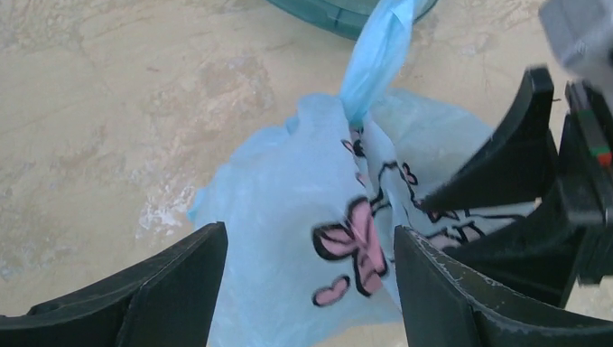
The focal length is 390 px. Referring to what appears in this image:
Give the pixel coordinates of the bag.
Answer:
[283, 220]

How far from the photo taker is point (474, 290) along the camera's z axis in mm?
84

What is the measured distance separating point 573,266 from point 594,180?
0.160 ft

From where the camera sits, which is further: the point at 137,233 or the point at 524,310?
the point at 137,233

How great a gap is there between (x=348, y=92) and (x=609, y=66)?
6.75 inches

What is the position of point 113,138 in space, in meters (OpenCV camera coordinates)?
(-0.212, -0.038, 0.436)

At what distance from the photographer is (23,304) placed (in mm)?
409

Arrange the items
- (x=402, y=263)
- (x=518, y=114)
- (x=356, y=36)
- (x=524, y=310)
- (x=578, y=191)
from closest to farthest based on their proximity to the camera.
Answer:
(x=524, y=310) < (x=402, y=263) < (x=578, y=191) < (x=518, y=114) < (x=356, y=36)

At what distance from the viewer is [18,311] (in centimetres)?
40.8

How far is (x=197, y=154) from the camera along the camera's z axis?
432 millimetres

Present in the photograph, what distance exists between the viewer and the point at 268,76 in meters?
0.445

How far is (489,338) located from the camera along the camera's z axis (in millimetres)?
62

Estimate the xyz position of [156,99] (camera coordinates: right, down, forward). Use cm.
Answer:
(-16.7, -8.3, 44.3)

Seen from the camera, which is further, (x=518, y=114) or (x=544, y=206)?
(x=518, y=114)

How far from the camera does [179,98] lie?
0.443 metres

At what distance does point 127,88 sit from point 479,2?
0.427 m

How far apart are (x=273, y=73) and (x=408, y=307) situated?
36.8cm

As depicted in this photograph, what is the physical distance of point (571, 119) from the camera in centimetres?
17.4
